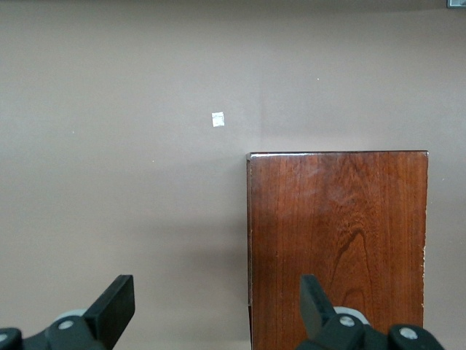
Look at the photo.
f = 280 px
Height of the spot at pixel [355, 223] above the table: 8.3 inches
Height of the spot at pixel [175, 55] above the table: 0.0 inches
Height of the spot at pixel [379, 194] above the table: 8.2 inches
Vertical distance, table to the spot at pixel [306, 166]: 8.3 inches
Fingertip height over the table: 17.7 inches
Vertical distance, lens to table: 24.0 inches
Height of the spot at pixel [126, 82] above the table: 0.0 inches
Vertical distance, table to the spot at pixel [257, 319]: 8.3 inches
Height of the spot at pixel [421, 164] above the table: 8.2 inches
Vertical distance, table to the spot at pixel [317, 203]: 8.3 inches
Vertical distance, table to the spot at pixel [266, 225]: 8.3 inches
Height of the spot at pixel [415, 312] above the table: 8.3 inches
